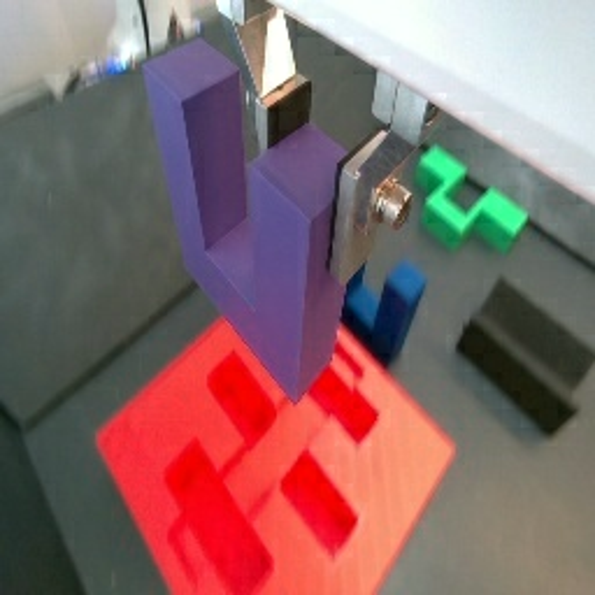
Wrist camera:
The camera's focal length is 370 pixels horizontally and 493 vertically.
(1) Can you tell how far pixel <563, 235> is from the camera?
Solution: Looks like 52.2 cm.
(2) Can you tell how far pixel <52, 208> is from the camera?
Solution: Looks like 37.8 cm.
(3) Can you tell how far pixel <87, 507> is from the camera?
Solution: Looks like 34.3 cm.
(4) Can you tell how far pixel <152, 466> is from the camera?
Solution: Looks like 31.1 cm.
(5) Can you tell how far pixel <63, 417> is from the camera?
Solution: Looks like 38.4 cm.
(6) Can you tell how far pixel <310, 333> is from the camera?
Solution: Looks like 16.5 cm.
